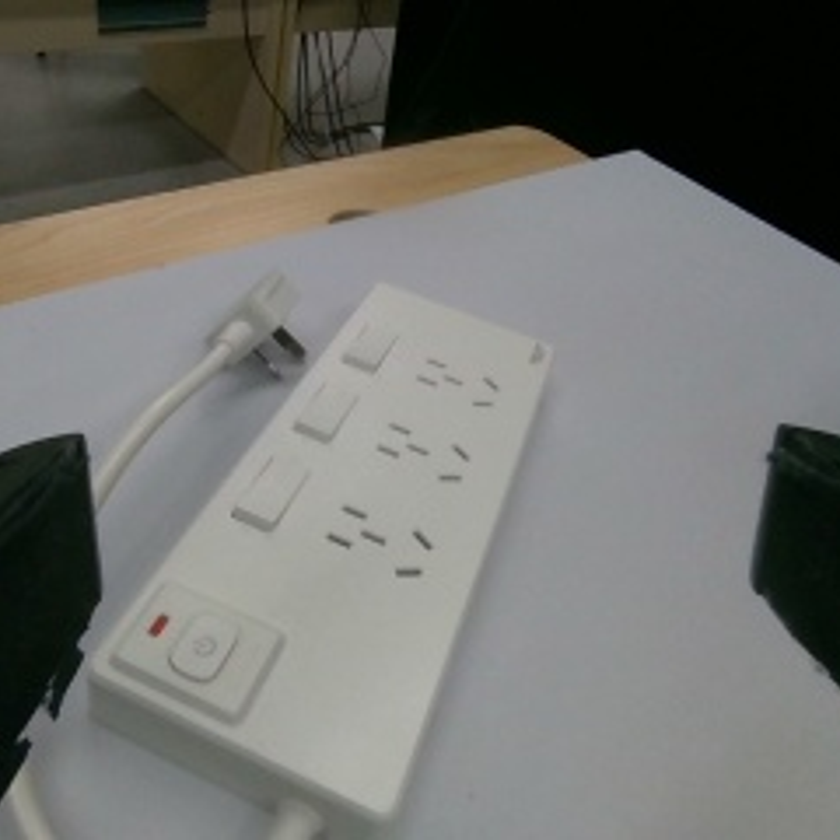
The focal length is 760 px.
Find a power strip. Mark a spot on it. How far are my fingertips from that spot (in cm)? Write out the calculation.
Where the fingertips would meet: at (411, 470), depth ≈ 11.4 cm
Power strip: at (267, 666), depth ≈ 20.0 cm
Forward = object depth - fingertip depth = 20.0 - 11.4 = 8.6 cm
Right of the fingertips ≈ -3.1 cm
Down from the fingertips ≈ 5.7 cm
Straight-line distance = √(forward² + right² + down²) = √(8.6² + (-3.1)² + 5.7²) = 10.8 cm
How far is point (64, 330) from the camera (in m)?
0.320
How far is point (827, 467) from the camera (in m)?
0.081
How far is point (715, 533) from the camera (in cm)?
29.8
